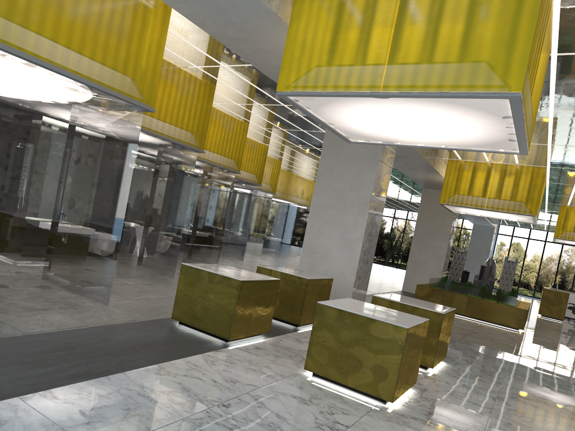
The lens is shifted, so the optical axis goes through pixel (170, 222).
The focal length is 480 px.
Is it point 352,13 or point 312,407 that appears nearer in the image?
point 312,407

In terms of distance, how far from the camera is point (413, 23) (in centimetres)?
617

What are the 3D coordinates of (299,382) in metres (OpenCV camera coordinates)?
(1.85, 2.31, 6.93)

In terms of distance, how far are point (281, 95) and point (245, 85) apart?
670 cm

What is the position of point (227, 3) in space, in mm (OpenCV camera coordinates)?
(878, -3351, 7324)

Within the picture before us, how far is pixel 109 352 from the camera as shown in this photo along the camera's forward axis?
6679mm

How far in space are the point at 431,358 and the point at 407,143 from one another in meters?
4.03

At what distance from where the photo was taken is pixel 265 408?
5.74 m

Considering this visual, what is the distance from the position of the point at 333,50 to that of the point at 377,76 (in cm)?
77

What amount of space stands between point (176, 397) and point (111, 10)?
617cm

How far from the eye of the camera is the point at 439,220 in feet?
78.5

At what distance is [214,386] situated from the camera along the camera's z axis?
6.13 meters

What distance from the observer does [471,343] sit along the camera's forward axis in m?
12.9

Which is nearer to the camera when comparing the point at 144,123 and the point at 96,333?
the point at 96,333

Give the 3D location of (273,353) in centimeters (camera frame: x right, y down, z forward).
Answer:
(174, 224, 821)

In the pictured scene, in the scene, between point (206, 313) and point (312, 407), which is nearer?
point (312, 407)

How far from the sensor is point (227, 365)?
278 inches

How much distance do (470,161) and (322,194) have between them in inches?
340

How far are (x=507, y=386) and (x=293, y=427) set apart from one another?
20.4 feet

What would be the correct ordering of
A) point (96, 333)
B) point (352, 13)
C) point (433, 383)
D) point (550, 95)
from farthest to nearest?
point (550, 95), point (433, 383), point (96, 333), point (352, 13)

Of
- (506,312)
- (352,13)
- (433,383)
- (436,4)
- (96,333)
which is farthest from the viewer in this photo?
(506,312)

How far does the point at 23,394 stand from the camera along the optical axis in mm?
4902

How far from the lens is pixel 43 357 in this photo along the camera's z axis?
19.7 ft
